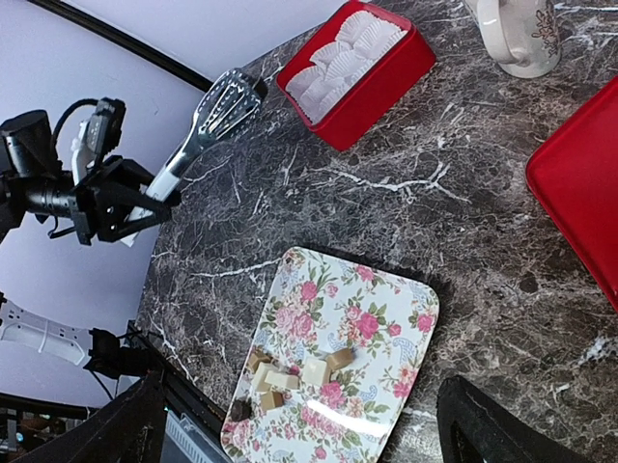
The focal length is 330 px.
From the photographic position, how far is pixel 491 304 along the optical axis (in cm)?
23.5

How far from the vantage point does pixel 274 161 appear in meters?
0.518

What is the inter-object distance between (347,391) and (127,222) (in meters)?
0.279

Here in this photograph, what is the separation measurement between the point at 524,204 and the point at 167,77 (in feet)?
3.115

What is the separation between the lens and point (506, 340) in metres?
0.216

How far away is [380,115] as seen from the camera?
0.382 m

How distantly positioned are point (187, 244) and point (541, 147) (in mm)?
618

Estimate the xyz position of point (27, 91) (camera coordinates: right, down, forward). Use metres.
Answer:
(-0.685, -0.354, 0.582)

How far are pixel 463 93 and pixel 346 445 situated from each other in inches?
15.14

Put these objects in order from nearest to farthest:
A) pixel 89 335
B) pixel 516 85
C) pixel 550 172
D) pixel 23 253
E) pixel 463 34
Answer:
pixel 550 172, pixel 516 85, pixel 463 34, pixel 89 335, pixel 23 253

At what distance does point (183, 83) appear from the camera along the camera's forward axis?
0.886 metres

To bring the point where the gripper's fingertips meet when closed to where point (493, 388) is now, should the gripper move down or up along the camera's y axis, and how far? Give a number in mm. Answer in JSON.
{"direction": "down", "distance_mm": 71}

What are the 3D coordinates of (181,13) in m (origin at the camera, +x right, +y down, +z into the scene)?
(-0.285, -0.522, 0.639)

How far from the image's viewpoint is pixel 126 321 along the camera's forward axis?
78.0cm

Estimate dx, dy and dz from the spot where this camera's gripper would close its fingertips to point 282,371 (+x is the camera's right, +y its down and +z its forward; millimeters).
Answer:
(-21, 109, 266)

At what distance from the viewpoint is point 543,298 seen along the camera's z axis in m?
0.205

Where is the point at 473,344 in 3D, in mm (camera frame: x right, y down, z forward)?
(142, 92, 235)

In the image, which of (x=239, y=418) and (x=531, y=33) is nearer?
(x=531, y=33)

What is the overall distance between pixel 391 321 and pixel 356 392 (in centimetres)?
7.7

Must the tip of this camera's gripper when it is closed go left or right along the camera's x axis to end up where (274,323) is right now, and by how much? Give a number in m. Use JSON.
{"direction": "left", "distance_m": 0.032}

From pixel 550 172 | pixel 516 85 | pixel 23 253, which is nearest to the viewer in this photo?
pixel 550 172

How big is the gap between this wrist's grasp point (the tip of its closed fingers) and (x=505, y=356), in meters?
0.205

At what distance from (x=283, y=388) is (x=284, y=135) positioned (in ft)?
1.240

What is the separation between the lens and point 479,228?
10.31 inches

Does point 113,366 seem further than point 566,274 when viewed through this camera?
Yes

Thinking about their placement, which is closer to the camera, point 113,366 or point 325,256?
point 325,256

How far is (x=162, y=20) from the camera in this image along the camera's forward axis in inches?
26.31
